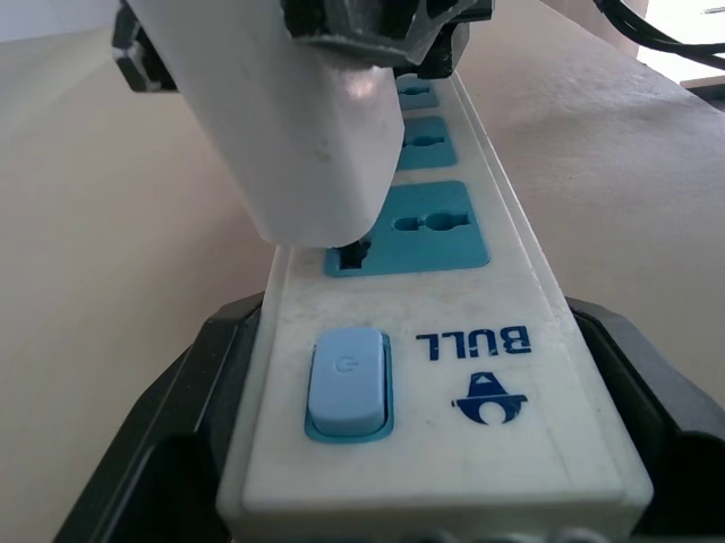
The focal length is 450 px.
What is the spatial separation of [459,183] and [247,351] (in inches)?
2.40

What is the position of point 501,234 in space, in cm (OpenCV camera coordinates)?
(2.8, -0.8, 9.0)

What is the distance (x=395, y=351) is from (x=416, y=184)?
0.157 ft

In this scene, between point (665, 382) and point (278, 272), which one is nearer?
point (665, 382)

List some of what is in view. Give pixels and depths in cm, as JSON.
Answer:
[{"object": "power strip", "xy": [453, 339], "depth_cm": 7.2}]

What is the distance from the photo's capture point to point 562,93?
0.225m

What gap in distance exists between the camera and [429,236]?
91 mm

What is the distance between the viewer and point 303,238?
0.075m

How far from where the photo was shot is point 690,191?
0.154m

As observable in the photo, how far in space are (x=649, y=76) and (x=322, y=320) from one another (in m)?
0.242

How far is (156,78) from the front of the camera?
0.066 metres

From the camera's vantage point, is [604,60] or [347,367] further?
[604,60]

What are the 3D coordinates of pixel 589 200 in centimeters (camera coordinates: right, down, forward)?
(8.1, -2.6, 15.8)

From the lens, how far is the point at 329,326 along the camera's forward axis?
75mm

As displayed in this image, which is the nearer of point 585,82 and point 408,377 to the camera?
point 408,377

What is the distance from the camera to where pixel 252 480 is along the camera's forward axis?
5.9cm

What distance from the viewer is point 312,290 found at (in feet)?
0.270
